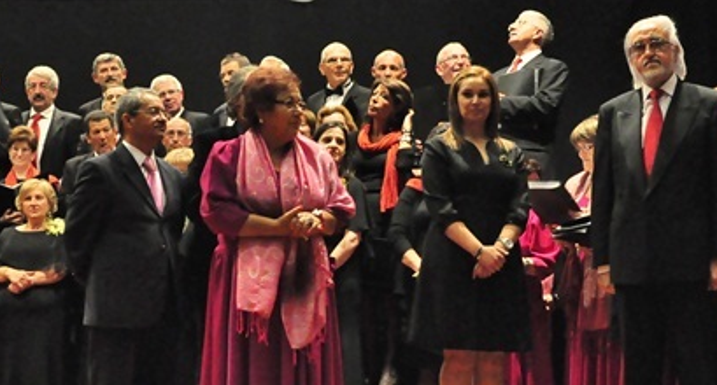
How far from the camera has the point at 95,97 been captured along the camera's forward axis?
1091 centimetres

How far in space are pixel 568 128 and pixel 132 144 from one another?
4896mm

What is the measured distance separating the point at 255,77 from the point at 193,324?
1948 millimetres

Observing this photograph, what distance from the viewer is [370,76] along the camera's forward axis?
10.6m

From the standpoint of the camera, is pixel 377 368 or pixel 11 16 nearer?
pixel 377 368

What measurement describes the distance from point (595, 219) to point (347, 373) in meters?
1.75

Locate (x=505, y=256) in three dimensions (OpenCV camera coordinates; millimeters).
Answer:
(500, 217, 5885)

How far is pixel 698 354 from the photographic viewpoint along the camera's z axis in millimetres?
5666

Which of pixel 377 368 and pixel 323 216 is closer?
pixel 323 216

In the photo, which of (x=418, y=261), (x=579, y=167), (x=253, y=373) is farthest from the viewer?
(x=579, y=167)

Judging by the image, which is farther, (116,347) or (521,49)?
(521,49)

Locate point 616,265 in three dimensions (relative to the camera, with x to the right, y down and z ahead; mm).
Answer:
(854, 242, 5756)

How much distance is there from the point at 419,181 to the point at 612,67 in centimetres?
385

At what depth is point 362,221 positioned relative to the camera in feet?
23.6

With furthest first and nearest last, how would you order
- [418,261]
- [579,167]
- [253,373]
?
[579,167]
[418,261]
[253,373]

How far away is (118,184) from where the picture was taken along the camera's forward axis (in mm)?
6054

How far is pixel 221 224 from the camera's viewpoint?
5541mm

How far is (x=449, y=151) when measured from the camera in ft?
19.7

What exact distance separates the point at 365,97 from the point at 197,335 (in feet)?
5.61

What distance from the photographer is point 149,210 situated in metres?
6.08

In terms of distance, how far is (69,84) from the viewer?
10797mm

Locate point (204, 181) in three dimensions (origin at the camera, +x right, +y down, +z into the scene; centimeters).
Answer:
(-50, -4, 566)

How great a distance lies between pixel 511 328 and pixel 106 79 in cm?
404
